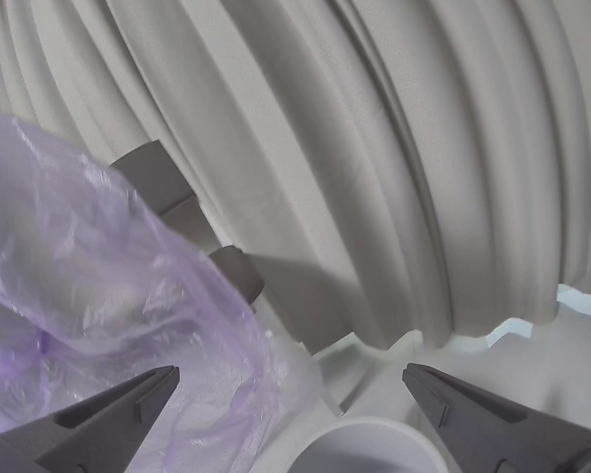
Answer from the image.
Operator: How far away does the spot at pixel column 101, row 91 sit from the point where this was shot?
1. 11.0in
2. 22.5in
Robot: 2.
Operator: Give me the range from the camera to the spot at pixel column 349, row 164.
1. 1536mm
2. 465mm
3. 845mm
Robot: 2.
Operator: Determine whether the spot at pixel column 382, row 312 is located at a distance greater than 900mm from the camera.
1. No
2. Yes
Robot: 1.
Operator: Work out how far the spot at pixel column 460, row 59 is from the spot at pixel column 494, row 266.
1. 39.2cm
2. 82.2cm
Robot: 1.
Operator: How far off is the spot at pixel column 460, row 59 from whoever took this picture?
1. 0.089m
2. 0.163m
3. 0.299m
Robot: 3.
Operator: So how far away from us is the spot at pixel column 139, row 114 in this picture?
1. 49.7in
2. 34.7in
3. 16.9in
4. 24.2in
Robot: 4.
